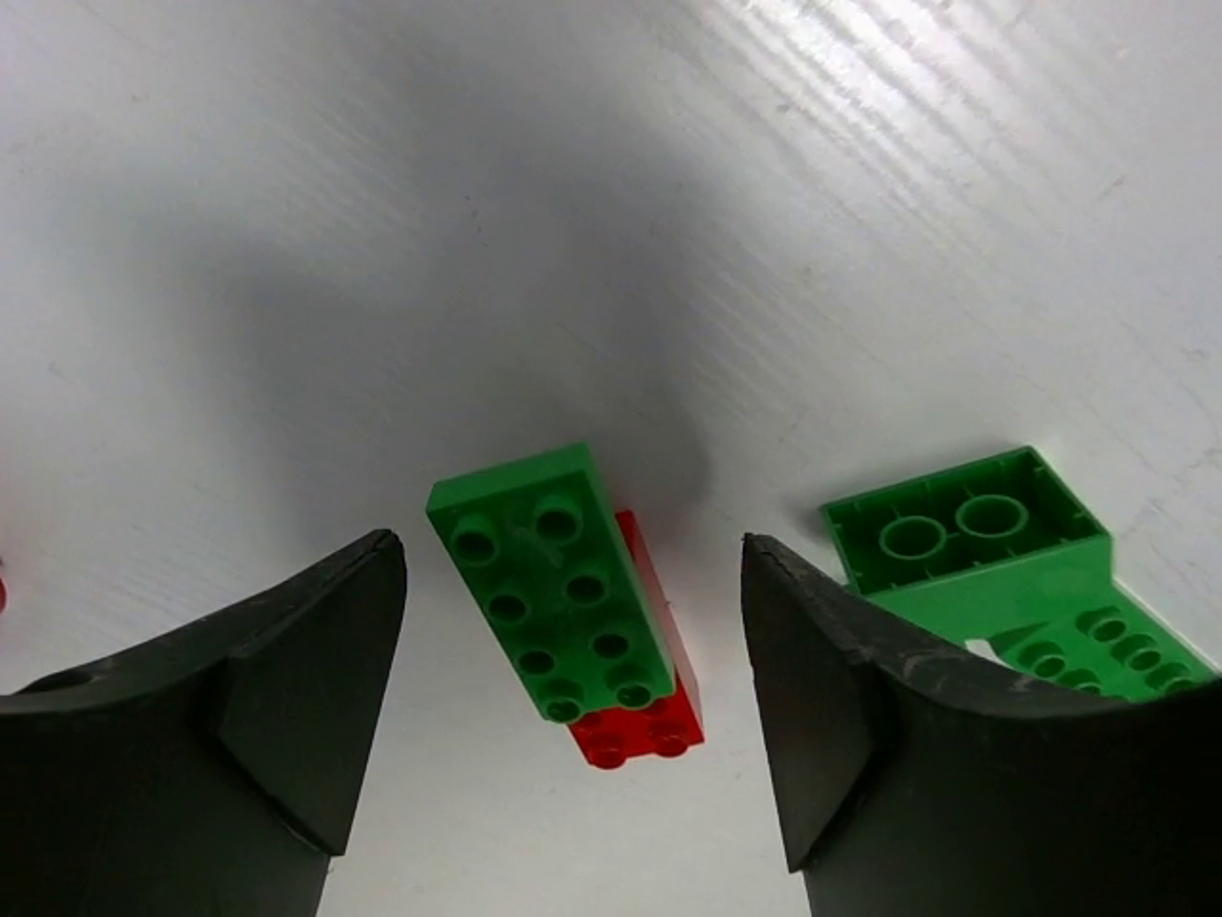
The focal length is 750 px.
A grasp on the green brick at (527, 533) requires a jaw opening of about 3.1 cm.
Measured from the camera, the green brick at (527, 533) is 14.1 cm away.
